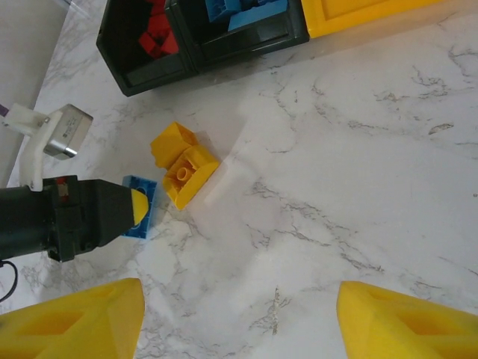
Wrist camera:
1. Suppose a camera move to centre the blue lego at (146, 186) is too small. Which side of centre will the blue lego at (146, 186) still be on, left or right?
left
2. If you push the blue lego at (146, 186) sideways from its left side, as seen from the camera, does it move away from the gripper or toward the gripper?
toward the gripper
